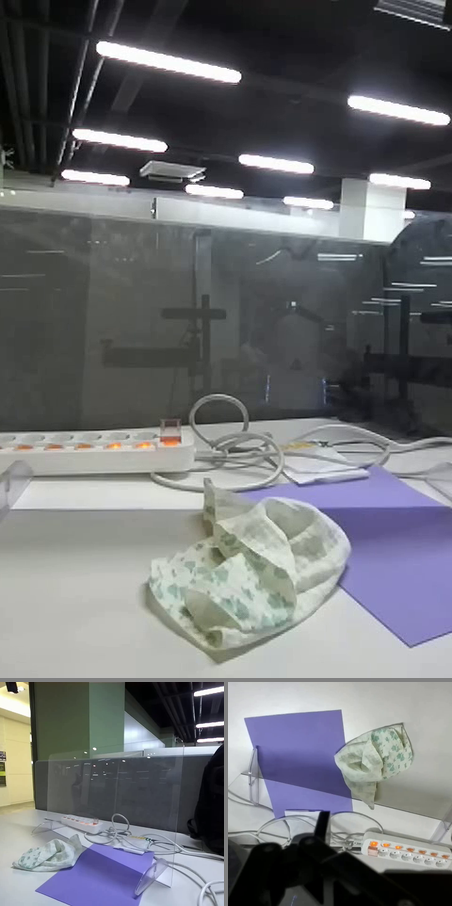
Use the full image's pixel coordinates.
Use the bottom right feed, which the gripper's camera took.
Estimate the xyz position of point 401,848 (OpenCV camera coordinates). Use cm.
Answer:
(20.3, 18.1, 75.2)

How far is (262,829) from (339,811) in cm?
28.2

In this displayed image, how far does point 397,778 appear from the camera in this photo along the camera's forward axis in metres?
0.669

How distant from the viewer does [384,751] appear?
0.595 m

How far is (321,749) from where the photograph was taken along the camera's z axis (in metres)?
0.640

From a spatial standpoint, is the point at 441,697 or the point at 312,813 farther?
the point at 312,813

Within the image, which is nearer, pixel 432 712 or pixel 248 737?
pixel 432 712

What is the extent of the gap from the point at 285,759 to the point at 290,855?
1.910ft

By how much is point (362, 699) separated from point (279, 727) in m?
0.230

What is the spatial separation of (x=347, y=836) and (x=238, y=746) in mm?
443

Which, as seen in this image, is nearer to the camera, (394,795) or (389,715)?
(389,715)

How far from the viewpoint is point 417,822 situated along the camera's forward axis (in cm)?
74.6

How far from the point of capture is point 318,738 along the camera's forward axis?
624 millimetres

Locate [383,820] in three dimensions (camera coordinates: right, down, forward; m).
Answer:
(0.145, 0.087, 0.751)

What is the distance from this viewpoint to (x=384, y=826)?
2.508ft

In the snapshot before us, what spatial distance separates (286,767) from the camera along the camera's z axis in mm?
677

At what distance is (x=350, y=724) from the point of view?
598 millimetres
